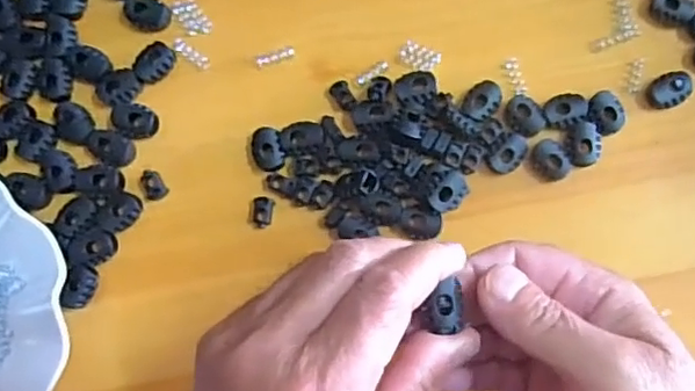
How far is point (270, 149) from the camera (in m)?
0.341
